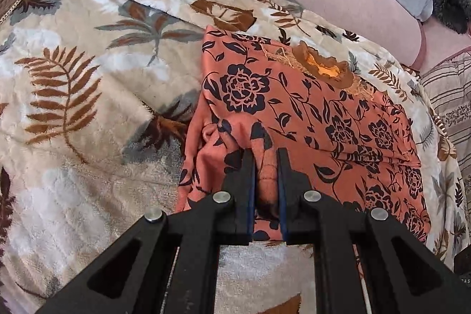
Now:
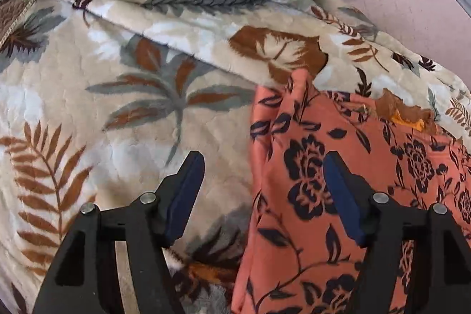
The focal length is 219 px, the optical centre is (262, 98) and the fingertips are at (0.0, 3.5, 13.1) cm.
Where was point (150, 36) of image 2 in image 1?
[139, 1]
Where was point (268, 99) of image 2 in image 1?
[213, 31]
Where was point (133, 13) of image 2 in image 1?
out of view
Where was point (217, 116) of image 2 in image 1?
[180, 44]
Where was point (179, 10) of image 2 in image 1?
out of view
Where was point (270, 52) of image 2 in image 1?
[216, 13]
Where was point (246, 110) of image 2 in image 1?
[198, 42]
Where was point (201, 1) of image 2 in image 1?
out of view
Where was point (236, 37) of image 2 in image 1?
[194, 4]
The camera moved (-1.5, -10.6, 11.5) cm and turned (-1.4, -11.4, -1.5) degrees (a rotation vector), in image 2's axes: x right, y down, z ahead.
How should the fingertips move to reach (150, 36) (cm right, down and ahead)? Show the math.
In image 1: (139, 1)
Lens distortion: too large to triangulate
Estimated depth ≈ 21.5 cm
Right of the camera ≈ -12.4 cm
Down from the camera ≈ -6.9 cm
From the fingertips = (right, down, depth) - fingertips = (-12.4, -6.9, 21.5) - (0.0, 3.5, 13.1) = (-12.4, -10.4, 8.4) cm
Would the fingertips close on that exact spot? no
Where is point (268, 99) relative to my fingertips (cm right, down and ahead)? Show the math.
In image 1: (213, 31)
Lens distortion: small
Without the rotation = (213, 31) rotated by (1.4, 11.4, 1.5) degrees = (259, 26)
Shift in y = 26 - 99 = -73 px
Pixels from centre = 26 - 98 = -72 px
Depth = (focal length * move down - pixels from centre * move ahead) / shift = (219 * (-10.6) - (-72) * 11.5) / (-73) = (-2321.4 - (-828)) / (-73) = -1493.4 / (-73) = 20.5 cm
Right of the camera = (x - centre x) * depth / focal length = (268 - 262) * 20.5 / 219 = 0.6 cm
Down from the camera = (y - centre y) * depth / focal length = (99 - 98) * 20.5 / 219 = 0.1 cm
From the fingertips = (right, down, depth) - fingertips = (0.6, 0.1, 20.5) - (0.0, 3.5, 13.1) = (0.6, -3.4, 7.4) cm
Would the fingertips close on that exact spot? no
